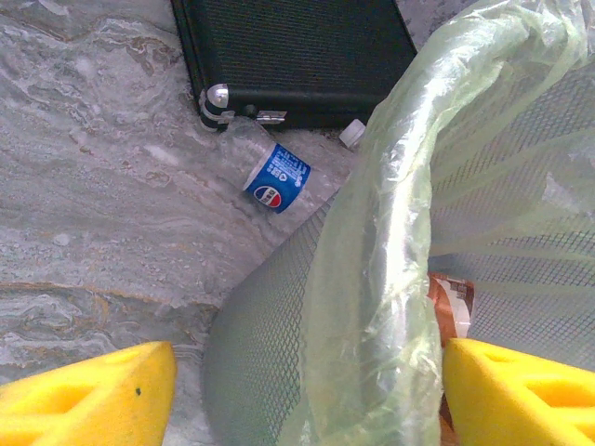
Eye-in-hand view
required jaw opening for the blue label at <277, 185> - 4.0 cm.
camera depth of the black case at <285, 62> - 37.0 cm.
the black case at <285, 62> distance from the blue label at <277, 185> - 13.4 cm.
